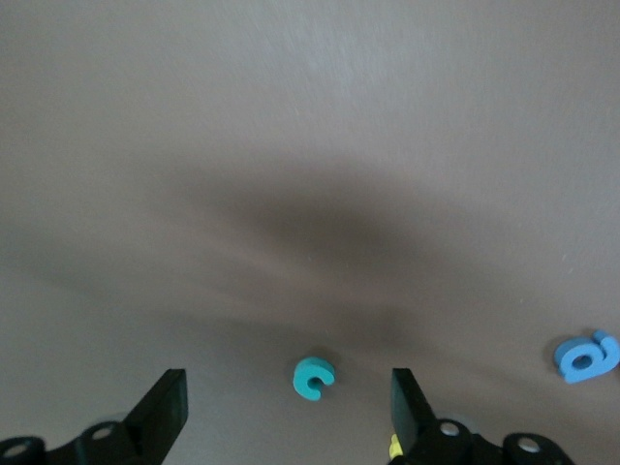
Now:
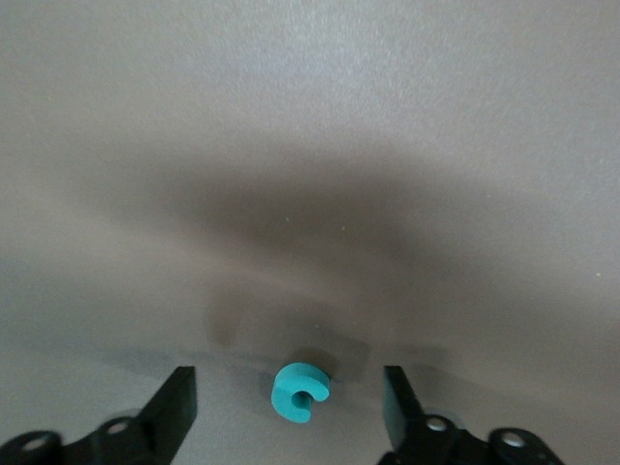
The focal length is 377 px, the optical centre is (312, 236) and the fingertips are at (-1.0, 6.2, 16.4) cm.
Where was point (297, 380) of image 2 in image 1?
[311, 369]
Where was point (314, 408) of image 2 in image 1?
[323, 389]
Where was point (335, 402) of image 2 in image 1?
[342, 383]
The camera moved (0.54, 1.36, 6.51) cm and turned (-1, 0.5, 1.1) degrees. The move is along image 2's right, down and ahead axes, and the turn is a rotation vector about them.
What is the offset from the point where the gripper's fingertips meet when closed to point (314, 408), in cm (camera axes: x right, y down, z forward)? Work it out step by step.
Match in image 1: (323, 389)
Lens distortion: small
With the camera's turn undone = (323, 389) rotated by (1, -0.5, -1.1) degrees = (322, 381)
Disparity in y = 381 - 408 = -27 px
Pixels from centre = 381 - 236 = 145 px
Depth = (focal length * move down - pixels from centre * move ahead) / disparity = (377 * 1.36 - 145 * 6.51) / (-27) = (512.72 - 943.95) / (-27) = -431.23 / (-27) = 16.0 cm
Right of the camera = (x - centre x) * depth / focal length = (314 - 312) * 16.0 / 377 = 0.1 cm
Down from the camera = (y - centre y) * depth / focal length = (408 - 236) * 16.0 / 377 = 7.3 cm
Offset = (right, down, depth) - fingertips = (0.1, 7.3, 16.0) - (-1.0, 6.2, 16.4) = (1.1, 1.1, -0.4) cm
Between the fingers? maybe
